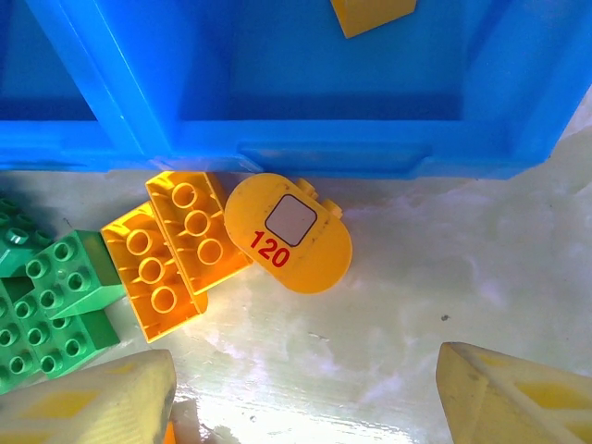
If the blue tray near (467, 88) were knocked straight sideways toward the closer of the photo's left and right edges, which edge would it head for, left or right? Right
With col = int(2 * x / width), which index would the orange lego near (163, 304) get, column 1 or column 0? Column 0
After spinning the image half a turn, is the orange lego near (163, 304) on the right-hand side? Yes
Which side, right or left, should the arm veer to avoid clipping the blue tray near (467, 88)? Left
